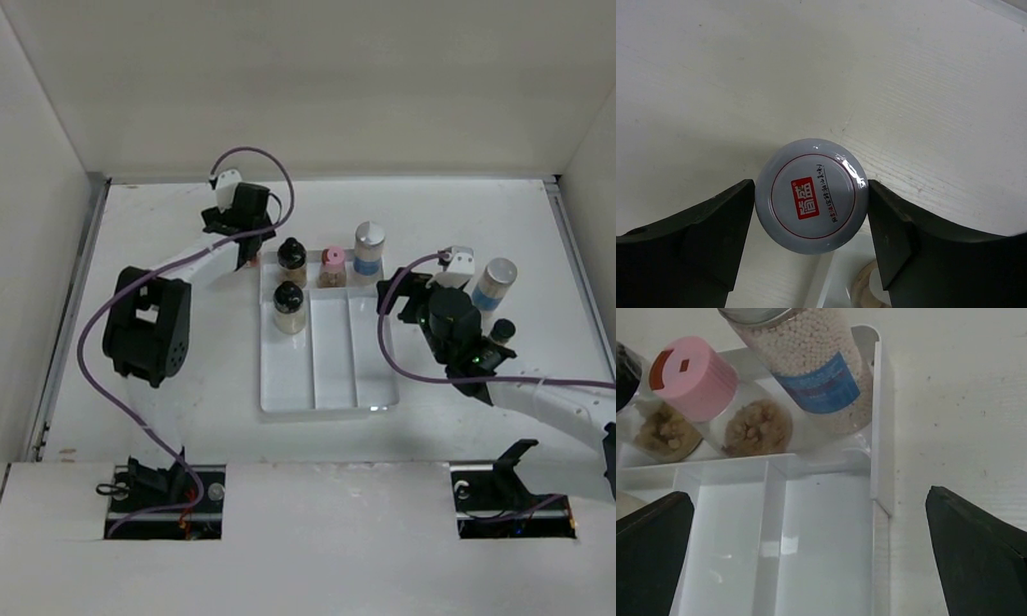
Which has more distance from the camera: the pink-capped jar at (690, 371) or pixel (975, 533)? The pink-capped jar at (690, 371).
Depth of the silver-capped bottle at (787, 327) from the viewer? 21.5 cm.
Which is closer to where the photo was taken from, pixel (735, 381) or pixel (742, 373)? Pixel (735, 381).
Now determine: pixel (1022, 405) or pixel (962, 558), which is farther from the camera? Pixel (1022, 405).
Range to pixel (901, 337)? 34.6 cm.
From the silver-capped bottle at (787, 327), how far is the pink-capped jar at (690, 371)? 7.8 cm.
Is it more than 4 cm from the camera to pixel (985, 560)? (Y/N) Y.
